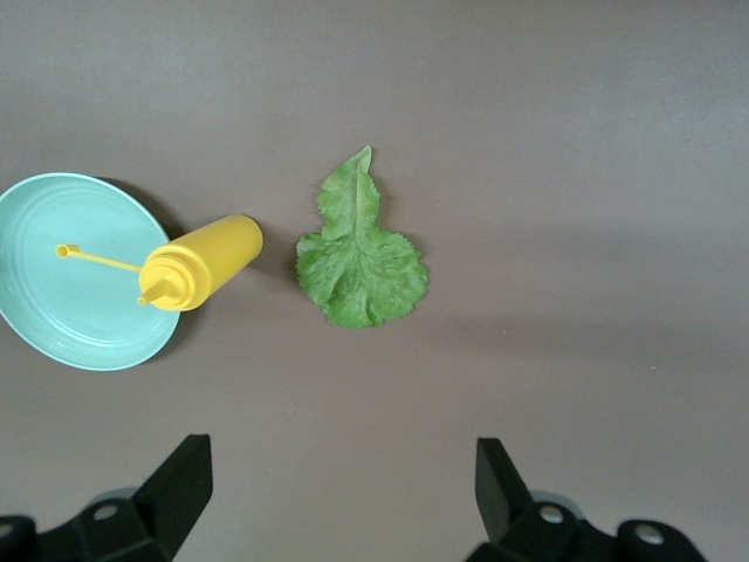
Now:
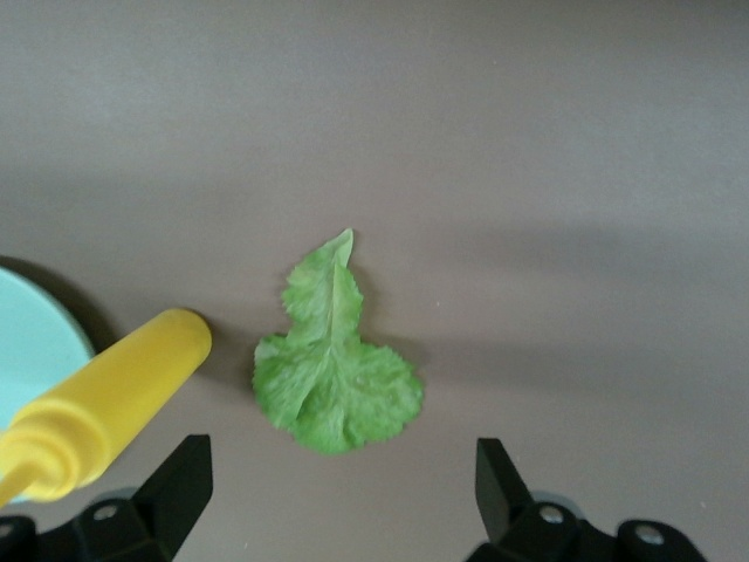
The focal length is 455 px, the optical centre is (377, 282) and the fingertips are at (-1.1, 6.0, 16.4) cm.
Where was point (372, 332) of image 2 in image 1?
[387, 227]
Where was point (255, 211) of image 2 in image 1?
[295, 134]
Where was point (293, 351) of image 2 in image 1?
[326, 246]
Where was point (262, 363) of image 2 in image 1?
[303, 254]
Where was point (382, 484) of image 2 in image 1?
[397, 356]
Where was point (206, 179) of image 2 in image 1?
[257, 109]
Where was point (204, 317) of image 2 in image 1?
[256, 221]
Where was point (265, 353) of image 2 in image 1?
[304, 247]
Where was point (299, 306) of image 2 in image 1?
[330, 208]
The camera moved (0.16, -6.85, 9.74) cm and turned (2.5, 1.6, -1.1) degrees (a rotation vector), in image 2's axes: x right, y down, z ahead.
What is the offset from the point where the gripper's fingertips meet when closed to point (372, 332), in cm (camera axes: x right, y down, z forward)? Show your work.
In image 1: (387, 227)
Lens distortion: small
Without the rotation = (387, 227) rotated by (-2.5, -1.6, 1.1) degrees = (375, 247)
Parallax in y = 247 - 332 = -85 px
Pixels from centre = 247 - 282 = -35 px
Depth = (focal length * move down - pixels from centre * move ahead) / parallax = (455 * (-6.85) - (-35) * 9.74) / (-85) = (-3116.75 - (-340.9)) / (-85) = -2775.85 / (-85) = 32.7 cm
Right of the camera = (x - centre x) * depth / focal length = (372 - 377) * 32.7 / 455 = -0.4 cm
Down from the camera = (y - centre y) * depth / focal length = (332 - 282) * 32.7 / 455 = 3.6 cm
From the fingertips = (right, down, depth) - fingertips = (-0.4, 3.6, 32.7) - (-1.1, 6.0, 16.4) = (0.7, -2.4, 16.3) cm
Is that point where the fingertips would close? no
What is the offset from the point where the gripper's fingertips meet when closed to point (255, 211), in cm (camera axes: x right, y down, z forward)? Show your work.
In image 1: (295, 134)
Lens distortion: small
Without the rotation = (295, 134) rotated by (-2.5, -1.6, 1.1) degrees = (286, 153)
Parallax in y = 153 - 211 = -58 px
Pixels from centre = 153 - 282 = -129 px
Depth = (focal length * move down - pixels from centre * move ahead) / parallax = (455 * (-6.85) - (-129) * 9.74) / (-58) = (-3116.75 - (-1256.46)) / (-58) = -1860.29 / (-58) = 32.1 cm
Right of the camera = (x - centre x) * depth / focal length = (255 - 377) * 32.1 / 455 = -8.6 cm
Down from the camera = (y - centre y) * depth / focal length = (211 - 282) * 32.1 / 455 = -5.0 cm
From the fingertips = (right, down, depth) - fingertips = (-8.6, -5.0, 32.1) - (-1.1, 6.0, 16.4) = (-7.5, -11.0, 15.7) cm
Is that point where the fingertips would close? no
